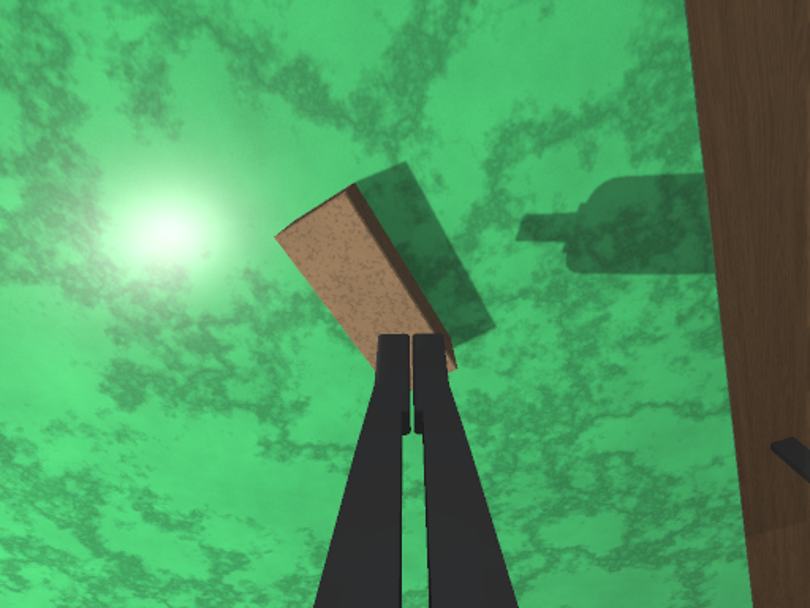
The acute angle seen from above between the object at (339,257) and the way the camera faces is 30 degrees.
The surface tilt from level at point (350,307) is 0 degrees.
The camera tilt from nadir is 25 degrees.
